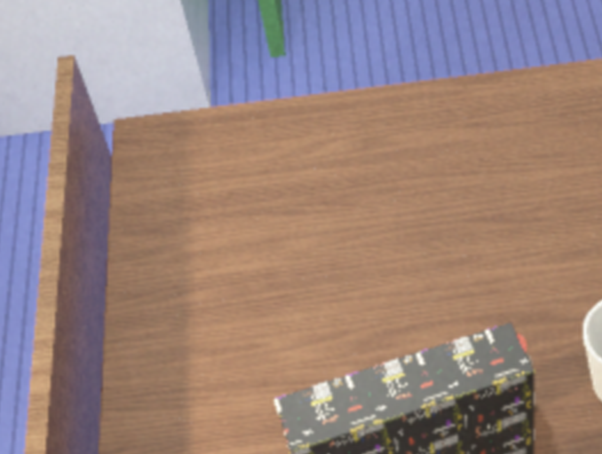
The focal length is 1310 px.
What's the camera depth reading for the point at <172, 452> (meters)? Approximately 1.37 m.
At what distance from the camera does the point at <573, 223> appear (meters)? Approximately 1.48 m.
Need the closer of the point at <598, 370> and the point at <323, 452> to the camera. The point at <323, 452>.
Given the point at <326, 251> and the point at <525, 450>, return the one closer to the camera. The point at <525, 450>.
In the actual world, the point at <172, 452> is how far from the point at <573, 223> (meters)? Approximately 0.51 m.
